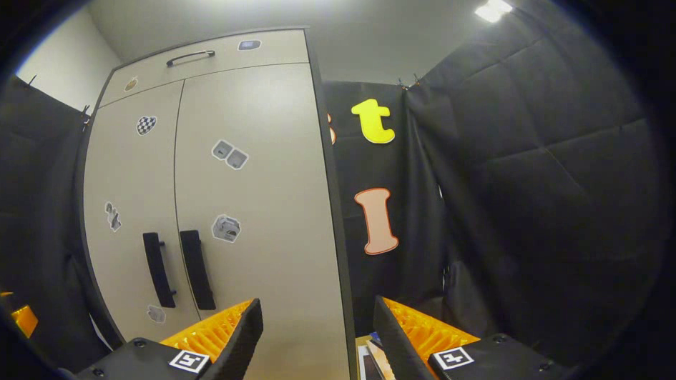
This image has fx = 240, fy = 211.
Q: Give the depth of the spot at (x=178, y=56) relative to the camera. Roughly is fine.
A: approx. 33 centimeters
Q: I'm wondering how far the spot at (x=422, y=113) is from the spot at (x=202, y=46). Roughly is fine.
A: approx. 99 centimeters
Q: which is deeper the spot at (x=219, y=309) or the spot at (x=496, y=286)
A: the spot at (x=496, y=286)
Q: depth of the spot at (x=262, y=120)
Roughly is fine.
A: approx. 35 centimeters
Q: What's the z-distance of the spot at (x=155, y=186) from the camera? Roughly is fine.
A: approx. 29 centimeters
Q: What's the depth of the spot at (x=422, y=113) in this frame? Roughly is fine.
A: approx. 103 centimeters
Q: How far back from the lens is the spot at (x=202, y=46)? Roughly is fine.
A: approx. 35 centimeters
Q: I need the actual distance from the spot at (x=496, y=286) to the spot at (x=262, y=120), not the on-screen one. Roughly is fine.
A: approx. 97 centimeters
